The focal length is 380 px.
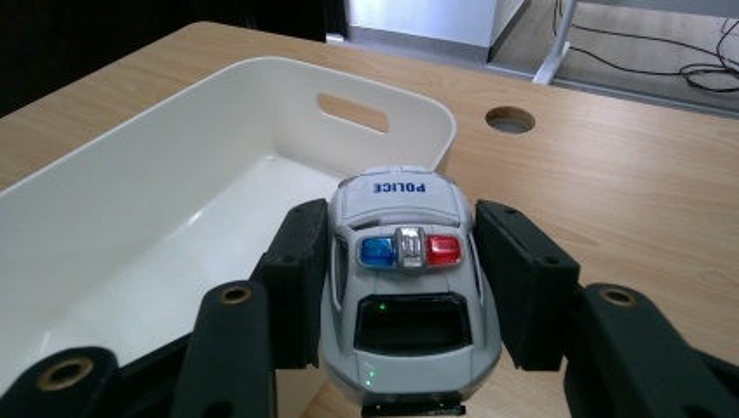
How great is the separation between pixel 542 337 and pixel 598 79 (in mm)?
1878

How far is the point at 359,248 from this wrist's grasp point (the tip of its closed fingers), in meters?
0.028

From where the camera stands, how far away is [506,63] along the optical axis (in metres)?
1.713

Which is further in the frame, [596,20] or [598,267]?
[596,20]

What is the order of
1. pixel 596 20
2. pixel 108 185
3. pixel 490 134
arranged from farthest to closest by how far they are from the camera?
pixel 596 20 → pixel 490 134 → pixel 108 185

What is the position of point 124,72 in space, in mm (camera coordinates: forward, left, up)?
(523, 339, 192)

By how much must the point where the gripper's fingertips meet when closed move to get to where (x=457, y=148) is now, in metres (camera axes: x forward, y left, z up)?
(0.250, -0.077, 0.067)

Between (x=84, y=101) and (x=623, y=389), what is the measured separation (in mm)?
595

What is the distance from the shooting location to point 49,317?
25.1 centimetres

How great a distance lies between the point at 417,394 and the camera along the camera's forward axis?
0.075 metres

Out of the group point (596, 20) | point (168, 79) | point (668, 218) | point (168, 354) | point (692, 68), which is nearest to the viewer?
point (168, 354)

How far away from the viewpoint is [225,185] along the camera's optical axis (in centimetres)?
33.8

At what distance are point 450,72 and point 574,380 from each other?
0.446 meters

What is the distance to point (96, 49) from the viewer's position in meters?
1.150

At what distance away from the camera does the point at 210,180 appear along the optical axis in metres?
0.325

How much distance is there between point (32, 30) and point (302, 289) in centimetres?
139.2

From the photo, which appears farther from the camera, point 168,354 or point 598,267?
point 598,267

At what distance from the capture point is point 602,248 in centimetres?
27.5

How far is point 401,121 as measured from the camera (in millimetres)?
277

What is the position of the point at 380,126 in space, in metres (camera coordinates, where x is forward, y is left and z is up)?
(0.396, -0.014, 0.087)

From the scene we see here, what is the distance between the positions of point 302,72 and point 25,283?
9.28 inches

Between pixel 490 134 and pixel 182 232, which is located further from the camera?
pixel 490 134

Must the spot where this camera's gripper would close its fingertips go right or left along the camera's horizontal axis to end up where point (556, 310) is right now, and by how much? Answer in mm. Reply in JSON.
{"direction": "right", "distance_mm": 28}

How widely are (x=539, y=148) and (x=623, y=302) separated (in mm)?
321

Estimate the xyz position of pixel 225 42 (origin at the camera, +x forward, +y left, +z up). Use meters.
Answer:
(0.570, 0.215, 0.253)

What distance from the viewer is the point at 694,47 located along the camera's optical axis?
5.587ft

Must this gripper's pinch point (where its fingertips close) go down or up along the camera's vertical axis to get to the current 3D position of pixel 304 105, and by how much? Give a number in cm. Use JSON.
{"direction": "up", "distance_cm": 9.8}
